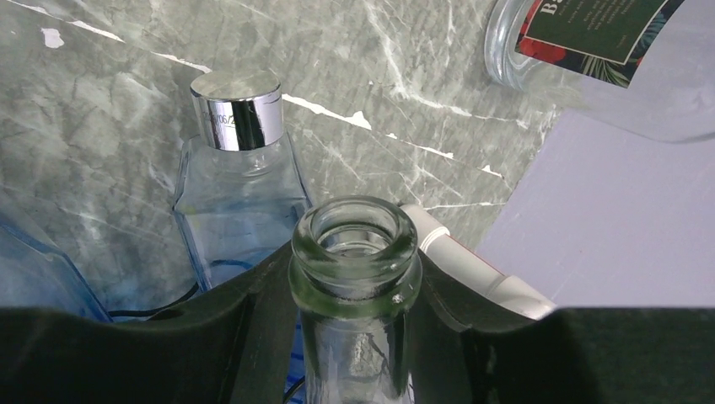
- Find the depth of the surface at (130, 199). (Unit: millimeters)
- 190 millimeters
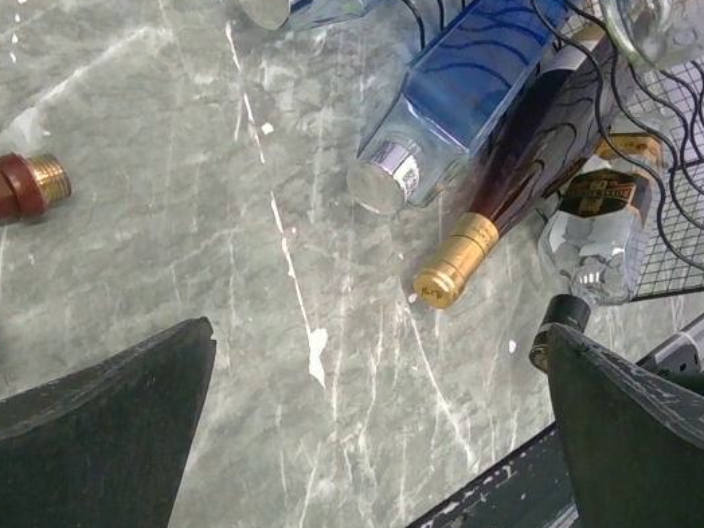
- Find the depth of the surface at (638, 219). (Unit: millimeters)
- 416 millimeters
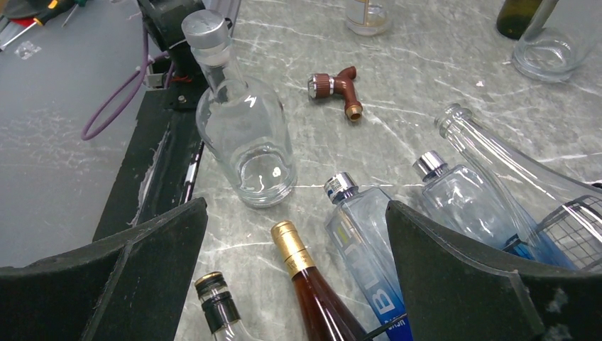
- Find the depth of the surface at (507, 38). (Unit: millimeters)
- 538 millimeters
